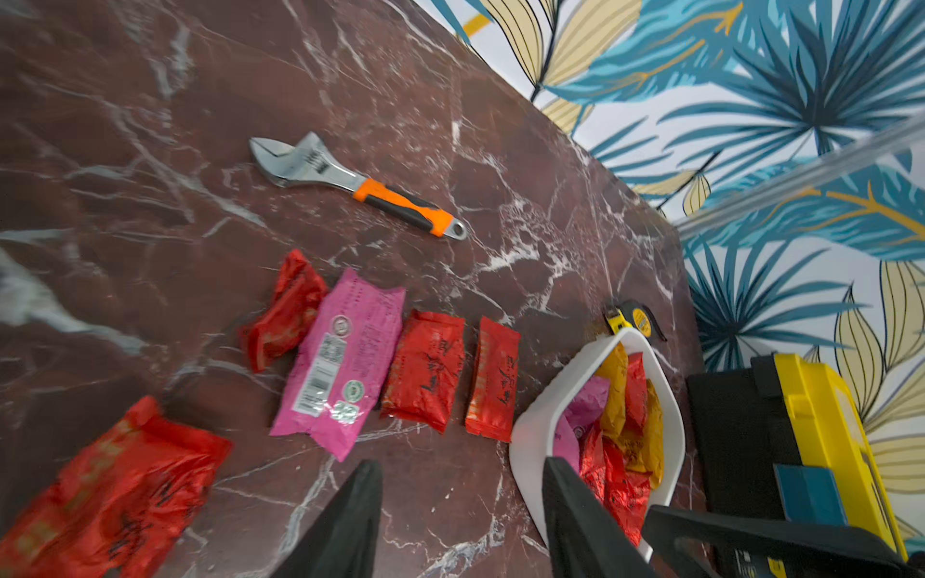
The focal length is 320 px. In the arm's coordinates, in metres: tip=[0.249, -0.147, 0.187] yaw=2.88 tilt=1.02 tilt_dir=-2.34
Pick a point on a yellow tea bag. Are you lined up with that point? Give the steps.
Yellow tea bag: pixel (612, 370)
Going straight down, the gripper lands at: (306, 443)
Offset right in the picture: about 0.305 m
Offset up in the picture: about 0.064 m
Picture right, in the arm's axes = (cos(yaw), sin(yaw)) = (cos(2.88), sin(2.88)) = (-0.966, 0.259)
Picture up, in the arm's axes = (-sin(yaw), cos(yaw)) = (-0.259, -0.966)
Move = offset right * picture right + offset up * picture up = 0.305 * (-0.966, 0.259) + 0.064 * (-0.259, -0.966) = (-0.311, 0.017) m
Target = tip + move = (0.249, -0.147) + (-0.311, 0.017) = (-0.062, -0.130) m
Length of the move = sqrt((-0.311)^2 + 0.017^2) = 0.311 m
Lined up (within 0.02 m)? 0.311 >= 0.02, so no
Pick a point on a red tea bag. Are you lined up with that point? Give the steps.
Red tea bag: pixel (429, 360)
Going straight down, the gripper lands at: (306, 443)
Offset right in the picture: about 0.077 m
Offset up in the picture: about 0.057 m
Picture right, in the arm's axes = (cos(yaw), sin(yaw)) = (cos(2.88), sin(2.88)) = (-0.966, 0.259)
Picture up, in the arm's axes = (-sin(yaw), cos(yaw)) = (-0.259, -0.966)
Move = offset right * picture right + offset up * picture up = 0.077 * (-0.966, 0.259) + 0.057 * (-0.259, -0.966) = (-0.089, -0.035) m
Target = tip + move = (0.249, -0.147) + (-0.089, -0.035) = (0.160, -0.182) m
Length of the move = sqrt((-0.089)^2 + (-0.035)^2) = 0.096 m
Lined up (within 0.02 m)? 0.096 >= 0.02, so no
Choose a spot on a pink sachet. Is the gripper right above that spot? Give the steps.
Pink sachet: pixel (335, 380)
Going straight down, the gripper lands at: (306, 443)
Offset right in the picture: about 0.005 m
Offset up in the picture: about 0.038 m
Picture right, in the arm's axes = (cos(yaw), sin(yaw)) = (cos(2.88), sin(2.88)) = (-0.966, 0.259)
Picture up, in the arm's axes = (-sin(yaw), cos(yaw)) = (-0.259, -0.966)
Move = offset right * picture right + offset up * picture up = 0.005 * (-0.966, 0.259) + 0.038 * (-0.259, -0.966) = (-0.015, -0.035) m
Target = tip + move = (0.249, -0.147) + (-0.015, -0.035) = (0.234, -0.182) m
Length of the move = sqrt((-0.015)^2 + (-0.035)^2) = 0.038 m
Lined up (within 0.02 m)? 0.038 >= 0.02, so no
